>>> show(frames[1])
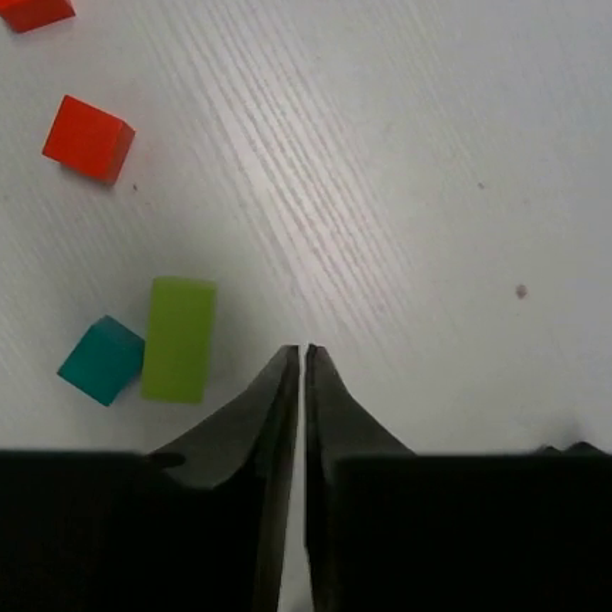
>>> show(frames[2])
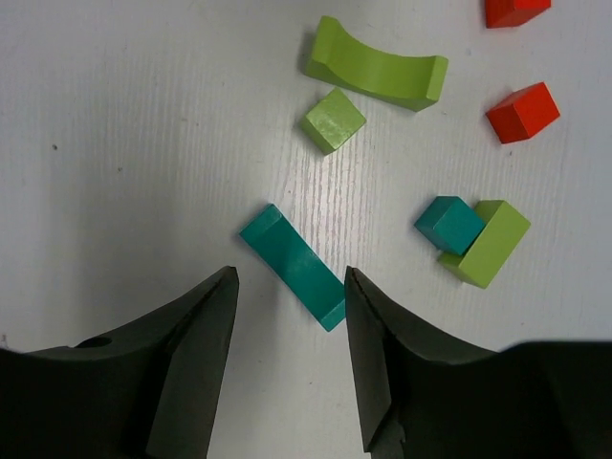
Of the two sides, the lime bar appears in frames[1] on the left.
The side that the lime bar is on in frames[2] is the right.
